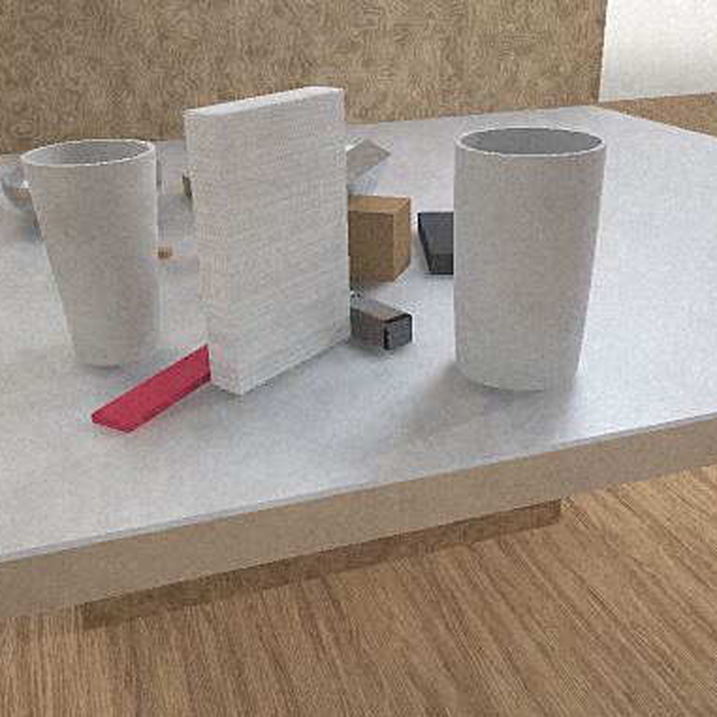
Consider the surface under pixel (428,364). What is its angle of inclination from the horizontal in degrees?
0
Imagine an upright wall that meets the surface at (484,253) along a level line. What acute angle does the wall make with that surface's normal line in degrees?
89
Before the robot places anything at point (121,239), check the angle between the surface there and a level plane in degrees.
85
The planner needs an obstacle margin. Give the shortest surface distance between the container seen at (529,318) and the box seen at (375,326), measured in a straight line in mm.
28
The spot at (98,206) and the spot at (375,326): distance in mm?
158
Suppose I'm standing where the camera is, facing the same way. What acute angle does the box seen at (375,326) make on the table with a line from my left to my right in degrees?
50
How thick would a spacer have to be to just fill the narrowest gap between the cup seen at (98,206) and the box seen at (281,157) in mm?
46
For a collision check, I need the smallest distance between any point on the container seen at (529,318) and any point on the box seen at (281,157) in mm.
60
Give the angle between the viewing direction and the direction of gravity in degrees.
65
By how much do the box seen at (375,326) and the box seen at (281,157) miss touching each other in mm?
4
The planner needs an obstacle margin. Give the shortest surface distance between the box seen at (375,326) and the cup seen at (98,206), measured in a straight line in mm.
93
